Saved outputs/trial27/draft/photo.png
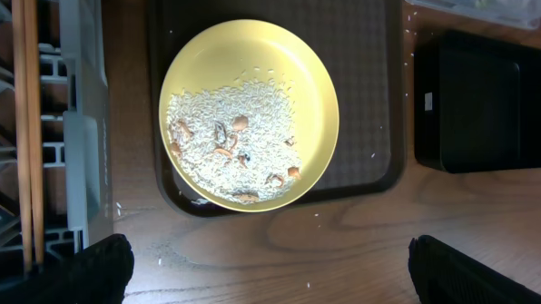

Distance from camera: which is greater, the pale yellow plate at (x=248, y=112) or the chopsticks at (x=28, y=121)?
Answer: The pale yellow plate is deeper.
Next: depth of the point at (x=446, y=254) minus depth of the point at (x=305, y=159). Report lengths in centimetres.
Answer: About -24.8 centimeters.
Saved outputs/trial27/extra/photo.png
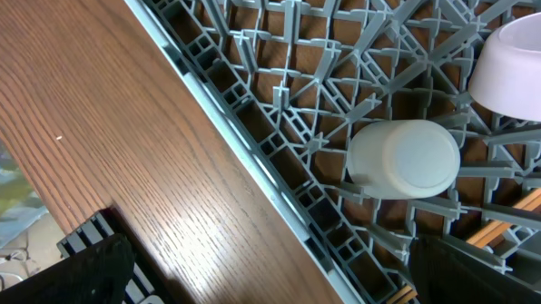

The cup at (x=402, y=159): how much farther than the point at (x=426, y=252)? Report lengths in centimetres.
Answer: Something like 12.7 centimeters.
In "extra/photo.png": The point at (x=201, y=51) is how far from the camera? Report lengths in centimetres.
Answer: That's 31.8 centimeters.
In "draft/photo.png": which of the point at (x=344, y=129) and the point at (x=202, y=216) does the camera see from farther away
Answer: The point at (x=344, y=129) is deeper.
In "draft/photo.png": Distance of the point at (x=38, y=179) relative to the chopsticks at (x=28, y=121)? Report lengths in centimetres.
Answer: I get 4.3 centimeters.
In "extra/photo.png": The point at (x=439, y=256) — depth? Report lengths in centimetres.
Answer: About 7.8 centimeters.
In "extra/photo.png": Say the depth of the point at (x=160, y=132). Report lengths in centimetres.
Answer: The depth is 33.3 centimeters.
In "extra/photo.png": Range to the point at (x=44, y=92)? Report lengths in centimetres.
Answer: It's 34.3 centimeters away.
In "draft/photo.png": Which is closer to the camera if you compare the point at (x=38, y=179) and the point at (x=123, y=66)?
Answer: Closer: the point at (x=38, y=179)
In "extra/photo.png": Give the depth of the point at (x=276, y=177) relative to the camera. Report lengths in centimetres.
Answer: The point at (x=276, y=177) sits about 27.2 centimeters away.
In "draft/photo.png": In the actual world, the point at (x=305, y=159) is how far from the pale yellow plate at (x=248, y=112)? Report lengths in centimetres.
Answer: roughly 8.2 centimeters
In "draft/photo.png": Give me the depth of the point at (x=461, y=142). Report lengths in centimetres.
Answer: It's roughly 44.4 centimeters from the lens.
